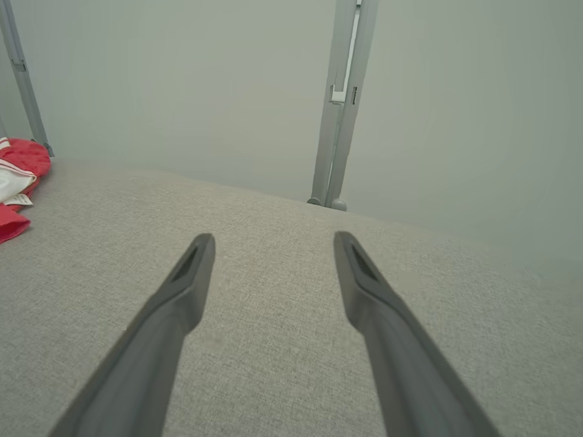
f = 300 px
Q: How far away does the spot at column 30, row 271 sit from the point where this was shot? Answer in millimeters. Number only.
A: 256
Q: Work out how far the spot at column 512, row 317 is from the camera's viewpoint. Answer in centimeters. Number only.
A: 28.4
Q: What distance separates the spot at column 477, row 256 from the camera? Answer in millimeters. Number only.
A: 376
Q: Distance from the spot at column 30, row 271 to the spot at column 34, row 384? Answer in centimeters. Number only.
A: 12.7
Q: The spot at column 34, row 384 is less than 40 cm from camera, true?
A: yes
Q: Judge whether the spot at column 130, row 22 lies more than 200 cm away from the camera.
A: no
